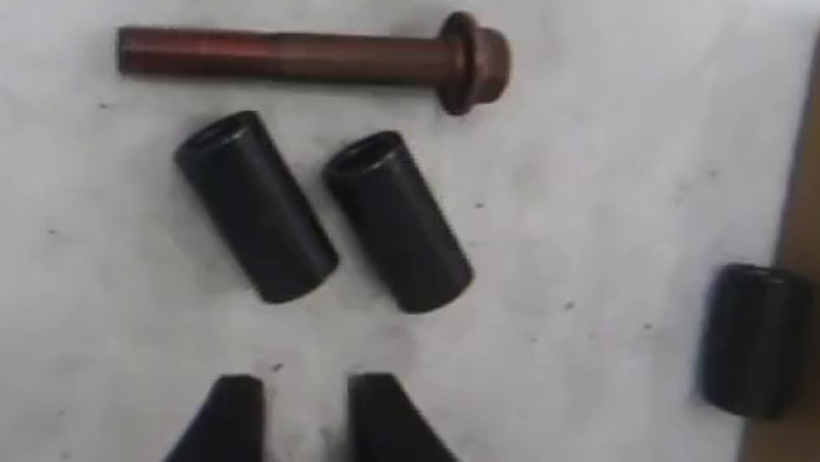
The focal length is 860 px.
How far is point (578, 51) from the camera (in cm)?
18.8
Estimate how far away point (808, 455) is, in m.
0.201
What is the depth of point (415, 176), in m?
0.164
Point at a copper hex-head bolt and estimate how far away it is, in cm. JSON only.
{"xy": [464, 62], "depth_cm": 16.5}
